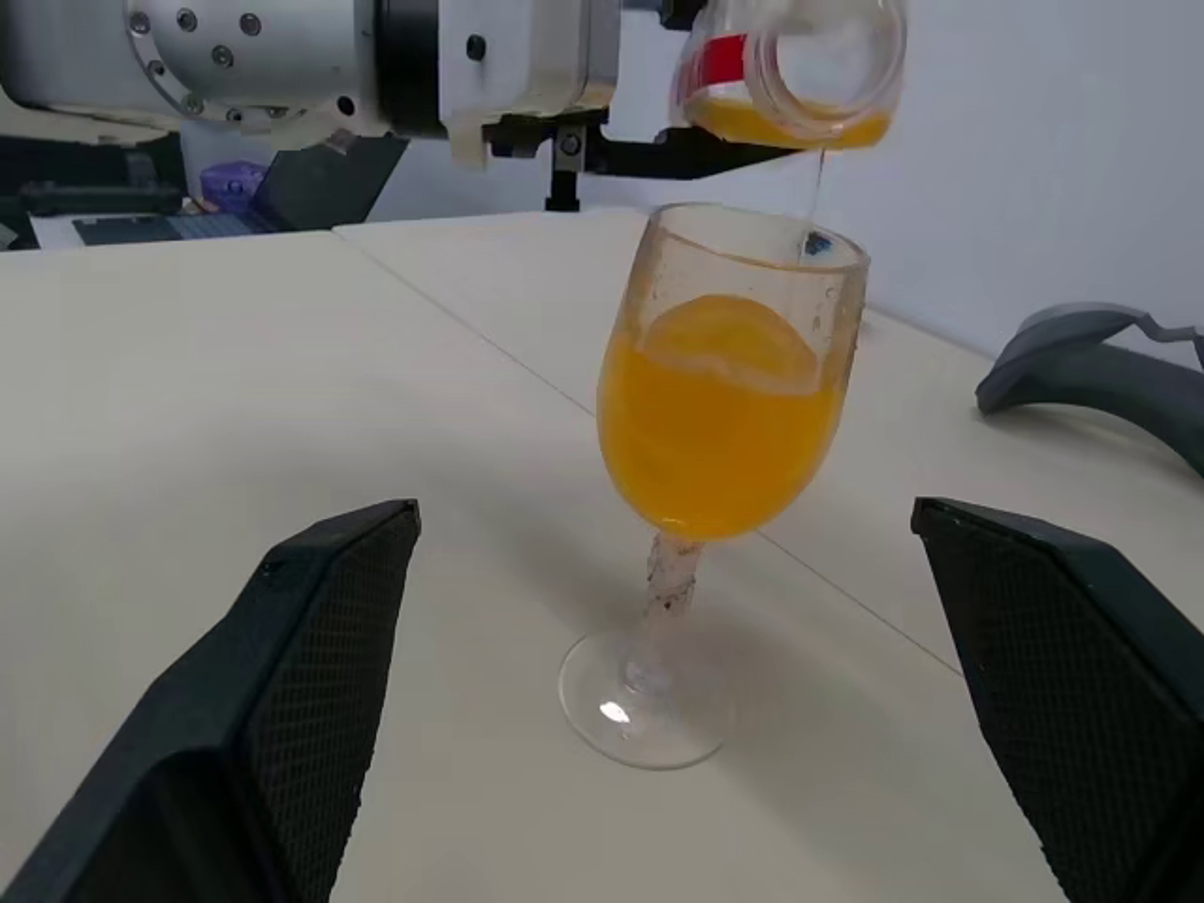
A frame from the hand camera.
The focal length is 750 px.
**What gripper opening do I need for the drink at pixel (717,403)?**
65 millimeters.

